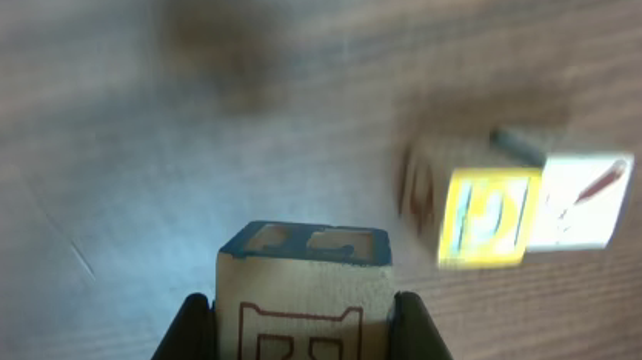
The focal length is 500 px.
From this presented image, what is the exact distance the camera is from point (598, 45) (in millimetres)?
174

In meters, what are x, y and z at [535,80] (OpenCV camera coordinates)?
(0.074, -0.034, 0.174)

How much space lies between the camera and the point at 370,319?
8.7 centimetres

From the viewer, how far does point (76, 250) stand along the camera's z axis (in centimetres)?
16.1

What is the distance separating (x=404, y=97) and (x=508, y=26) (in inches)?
1.63

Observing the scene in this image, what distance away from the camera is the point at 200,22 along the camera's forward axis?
142 millimetres

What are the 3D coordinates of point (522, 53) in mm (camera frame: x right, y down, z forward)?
(68, -43, 169)

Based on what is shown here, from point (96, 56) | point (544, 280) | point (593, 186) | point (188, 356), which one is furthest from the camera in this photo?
point (544, 280)

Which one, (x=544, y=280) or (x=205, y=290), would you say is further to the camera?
(x=544, y=280)

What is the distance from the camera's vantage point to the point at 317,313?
3.49 inches

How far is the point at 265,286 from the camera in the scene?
90mm

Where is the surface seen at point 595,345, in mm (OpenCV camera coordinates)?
(121, 73, 232)

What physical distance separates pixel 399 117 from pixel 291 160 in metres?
0.039

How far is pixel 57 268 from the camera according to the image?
162 mm

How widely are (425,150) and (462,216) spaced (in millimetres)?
31

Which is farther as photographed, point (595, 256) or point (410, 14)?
point (595, 256)

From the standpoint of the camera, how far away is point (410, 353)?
0.246 ft

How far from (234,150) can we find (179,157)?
18 mm

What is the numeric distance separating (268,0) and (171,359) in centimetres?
10.7

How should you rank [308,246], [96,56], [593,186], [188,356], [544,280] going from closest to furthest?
1. [188,356]
2. [308,246]
3. [96,56]
4. [593,186]
5. [544,280]

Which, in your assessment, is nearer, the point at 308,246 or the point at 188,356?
the point at 188,356

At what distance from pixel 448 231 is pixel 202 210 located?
79 mm

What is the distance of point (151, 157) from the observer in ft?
0.507
